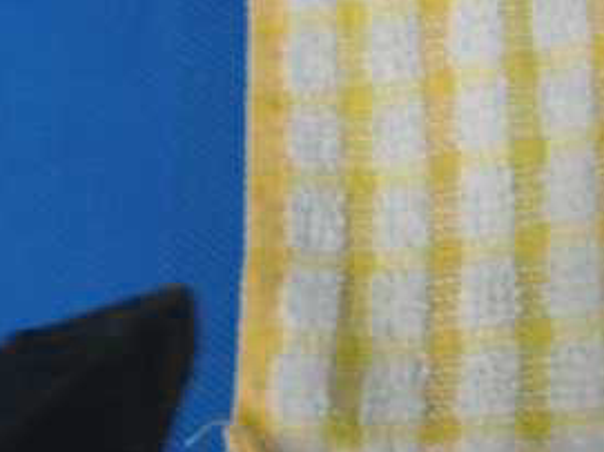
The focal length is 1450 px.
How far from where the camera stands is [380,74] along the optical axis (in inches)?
8.41

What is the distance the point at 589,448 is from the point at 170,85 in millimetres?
87

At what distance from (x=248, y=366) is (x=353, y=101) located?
4.2cm

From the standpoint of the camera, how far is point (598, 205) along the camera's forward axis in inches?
7.82

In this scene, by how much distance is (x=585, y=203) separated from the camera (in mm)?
199

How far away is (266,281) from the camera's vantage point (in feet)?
0.694

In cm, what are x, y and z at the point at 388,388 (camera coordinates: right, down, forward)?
(1.2, 2.3, 20.2)

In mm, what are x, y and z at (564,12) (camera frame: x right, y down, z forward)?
(38, -31, 207)

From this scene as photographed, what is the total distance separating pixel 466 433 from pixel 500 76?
0.169ft

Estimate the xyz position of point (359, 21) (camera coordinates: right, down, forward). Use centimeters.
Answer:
(0.9, -3.1, 21.7)

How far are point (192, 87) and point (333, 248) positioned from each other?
3.7 centimetres

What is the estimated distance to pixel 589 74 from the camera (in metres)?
0.203

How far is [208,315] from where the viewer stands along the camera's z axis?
0.217m

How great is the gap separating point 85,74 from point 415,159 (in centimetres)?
5.8

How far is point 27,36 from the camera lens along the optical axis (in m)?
0.239

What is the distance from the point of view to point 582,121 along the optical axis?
20.2 cm

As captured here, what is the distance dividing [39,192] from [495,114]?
74mm

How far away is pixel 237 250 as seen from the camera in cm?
21.8
